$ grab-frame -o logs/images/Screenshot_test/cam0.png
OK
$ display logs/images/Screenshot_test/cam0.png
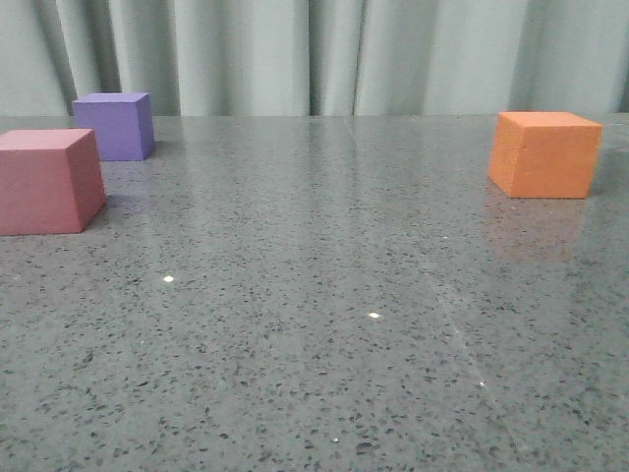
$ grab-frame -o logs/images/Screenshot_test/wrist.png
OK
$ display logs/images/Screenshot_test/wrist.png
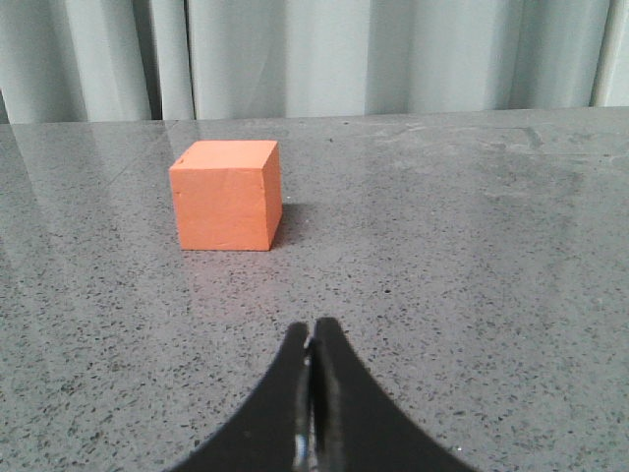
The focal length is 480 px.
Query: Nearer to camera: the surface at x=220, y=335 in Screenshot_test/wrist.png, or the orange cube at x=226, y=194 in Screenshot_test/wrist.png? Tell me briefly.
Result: The surface at x=220, y=335 in Screenshot_test/wrist.png.
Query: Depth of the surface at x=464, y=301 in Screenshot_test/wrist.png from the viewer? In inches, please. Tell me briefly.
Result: It's 10.6 in away.
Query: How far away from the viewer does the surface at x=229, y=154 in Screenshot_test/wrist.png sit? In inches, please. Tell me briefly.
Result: It's roughly 12.9 in from the lens.
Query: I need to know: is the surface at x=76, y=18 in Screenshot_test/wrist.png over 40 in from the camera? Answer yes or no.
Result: no
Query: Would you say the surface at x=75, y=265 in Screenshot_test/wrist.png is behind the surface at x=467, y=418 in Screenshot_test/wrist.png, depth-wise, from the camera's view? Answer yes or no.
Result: yes
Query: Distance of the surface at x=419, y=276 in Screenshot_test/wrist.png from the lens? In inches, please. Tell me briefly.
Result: Somewhere near 11.6 in.
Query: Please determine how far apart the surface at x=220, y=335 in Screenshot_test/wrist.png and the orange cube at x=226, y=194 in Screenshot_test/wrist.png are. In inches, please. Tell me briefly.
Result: The distance is about 3.8 in.
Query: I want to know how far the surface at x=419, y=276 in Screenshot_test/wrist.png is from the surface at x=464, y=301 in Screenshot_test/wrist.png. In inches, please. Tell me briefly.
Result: That's roughly 1.3 in.
